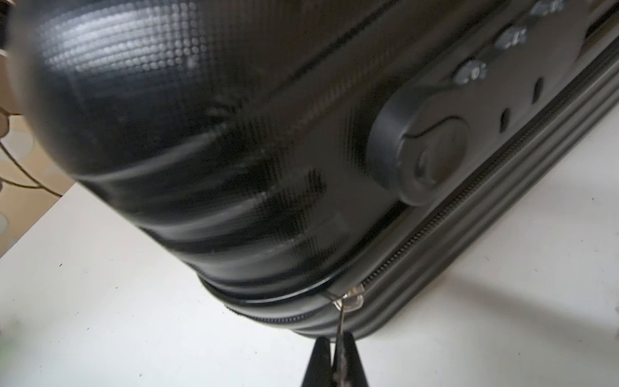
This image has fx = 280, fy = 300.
From the viewpoint of this photo, point x=223, y=7 is 0.056 meters away.
Seen from the camera, point x=414, y=158 lies at a depth of 0.073 meters.
Comparing how far point x=591, y=334 and point x=132, y=376 are from the camera, the farther is point x=132, y=376.
The z-distance from the camera to point x=590, y=378 is 0.142 meters.
The estimated distance from point x=223, y=7 to point x=349, y=127 is 0.038 meters.
Seen from the camera, point x=349, y=127 lies at a depth of 0.076 meters.
From the lens, point x=109, y=345 is about 0.305 meters away.
As the crow flies, point x=590, y=378 to point x=109, y=345 is 0.394 meters.
